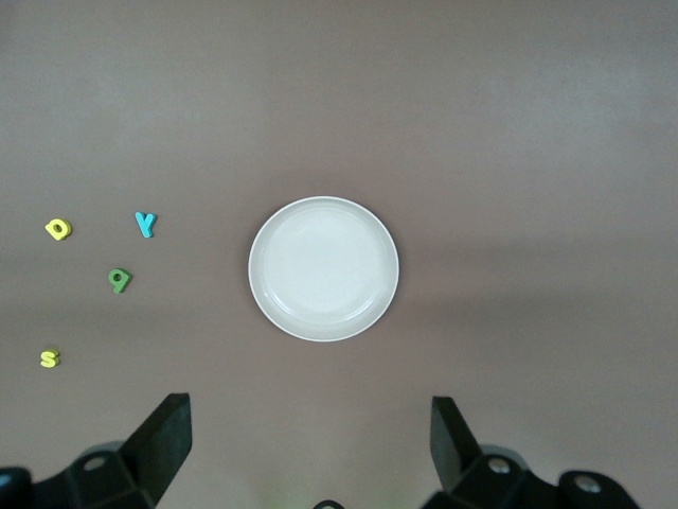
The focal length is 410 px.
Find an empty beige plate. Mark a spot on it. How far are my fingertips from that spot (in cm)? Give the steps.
Where the fingertips would meet: pixel (314, 405), depth ≈ 16.4 cm
Empty beige plate: pixel (323, 269), depth ≈ 56.1 cm
Forward = object depth - fingertip depth = 56.1 - 16.4 = 39.7 cm
Right of the fingertips ≈ -1.4 cm
Down from the fingertips ≈ -4.1 cm
Distance = √(forward² + right² + down²) = √(39.7² + (-1.4)² + (-4.1)²) = 39.9 cm
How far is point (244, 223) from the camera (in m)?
0.55
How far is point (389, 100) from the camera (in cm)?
51.6
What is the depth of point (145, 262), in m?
0.56
